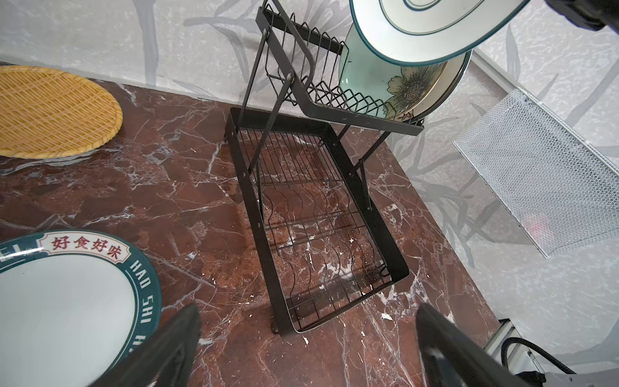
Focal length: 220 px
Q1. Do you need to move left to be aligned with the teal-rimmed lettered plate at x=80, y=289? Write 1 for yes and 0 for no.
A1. 1

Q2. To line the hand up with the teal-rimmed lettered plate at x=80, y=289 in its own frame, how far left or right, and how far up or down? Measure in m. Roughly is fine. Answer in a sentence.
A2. In the gripper's frame, pointing the fingers straight at the teal-rimmed lettered plate at x=80, y=289 calls for a shift of 0.27 m to the left and 0.12 m down.

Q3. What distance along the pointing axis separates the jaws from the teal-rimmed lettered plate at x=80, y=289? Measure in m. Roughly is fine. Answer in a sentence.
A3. The approach-axis offset between the TCP and the teal-rimmed lettered plate at x=80, y=289 is 0.12 m.

